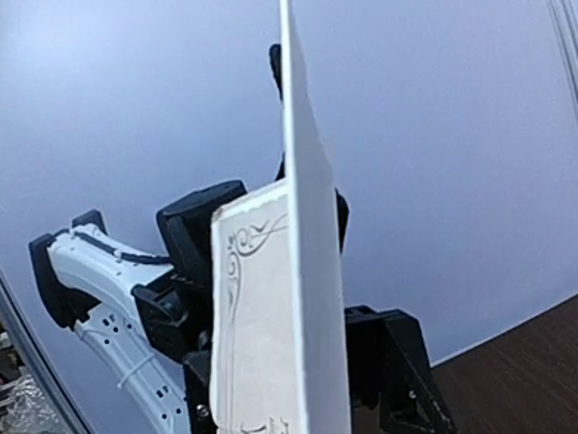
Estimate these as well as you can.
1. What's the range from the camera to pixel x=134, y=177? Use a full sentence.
The estimated depth of pixel x=134, y=177 from the camera is 27 inches.
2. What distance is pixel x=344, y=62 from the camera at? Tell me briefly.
Pixel x=344, y=62 is at a depth of 27 inches.
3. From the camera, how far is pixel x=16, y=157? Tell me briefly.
In camera coordinates, pixel x=16, y=157 has a depth of 26 inches.
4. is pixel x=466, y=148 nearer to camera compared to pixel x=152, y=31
no
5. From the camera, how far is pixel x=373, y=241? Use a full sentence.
Seen from the camera, pixel x=373, y=241 lies at a depth of 30 inches.
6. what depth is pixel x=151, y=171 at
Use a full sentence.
The distance from the camera to pixel x=151, y=171 comes out to 27 inches.
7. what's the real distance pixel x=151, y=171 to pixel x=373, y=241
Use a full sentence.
Measured point to point, pixel x=151, y=171 and pixel x=373, y=241 are 14 inches apart.
